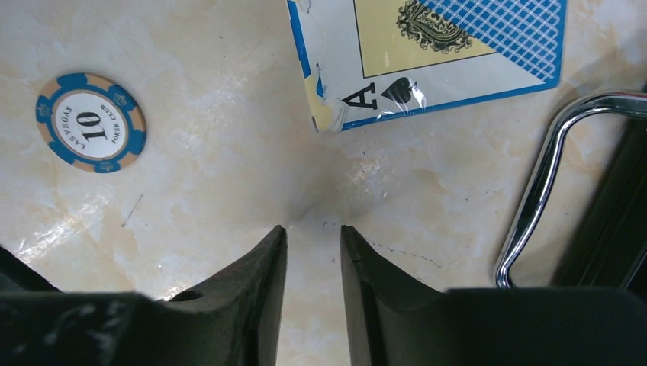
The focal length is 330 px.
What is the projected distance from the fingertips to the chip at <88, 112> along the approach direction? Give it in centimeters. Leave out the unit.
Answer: 2.5
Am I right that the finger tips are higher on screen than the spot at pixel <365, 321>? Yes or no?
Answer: yes
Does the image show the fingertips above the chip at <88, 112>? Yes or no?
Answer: no
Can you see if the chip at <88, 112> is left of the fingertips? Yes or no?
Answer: yes
